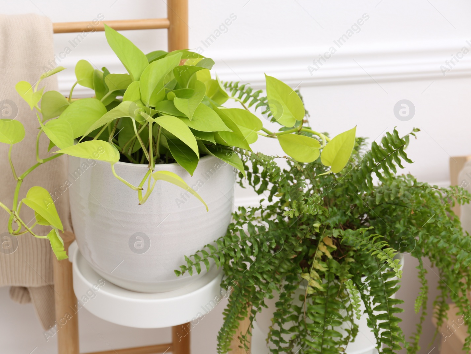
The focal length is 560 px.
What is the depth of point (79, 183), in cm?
62.1
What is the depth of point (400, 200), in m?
0.669
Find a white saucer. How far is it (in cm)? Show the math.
Position in the image: (141, 302)
Edge pixels: (75, 289), (227, 295)
Apparent size = √((227 − 75)² + (295 − 289)²) = 152 px
Real size ≈ 17.9 cm
Depth = focal length × real size / apparent size = 560 × 17.9 / 152 = 65.9 cm
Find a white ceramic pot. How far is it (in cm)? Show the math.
Position in the image: (148, 224)
Edge pixels: (73, 228), (231, 212)
Apparent size = √((231 − 73)² + (228 − 212)²) = 159 px
Real size ≈ 17.3 cm
Depth = focal length × real size / apparent size = 560 × 17.3 / 159 = 60.9 cm
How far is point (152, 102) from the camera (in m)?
0.602
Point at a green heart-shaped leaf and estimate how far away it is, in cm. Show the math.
Position in the image: (93, 151)
Edge pixels: (56, 151), (119, 153)
Apparent size = √((119 − 56)² + (153 − 151)²) = 63 px
Real size ≈ 6.1 cm
Depth = focal length × real size / apparent size = 560 × 6.1 / 63 = 54.2 cm
